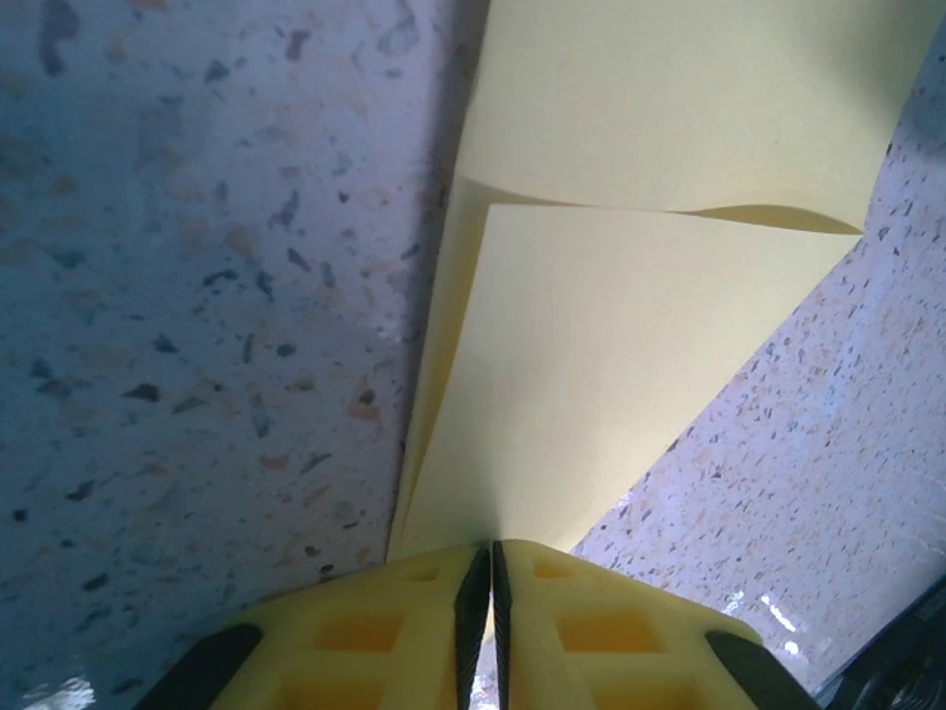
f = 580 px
Estimate the distance between the camera and the paper at 744,114. (in centimetres) Answer in a sentence.
Answer:
The camera is 8.3cm from the paper at 744,114.
Give the two-axis move, ignoring depth, that centers the gripper on the paper at 744,114. (in centimetres) Tell me briefly.
Answer:
3.8cm to the right and 6.6cm up, roughly.
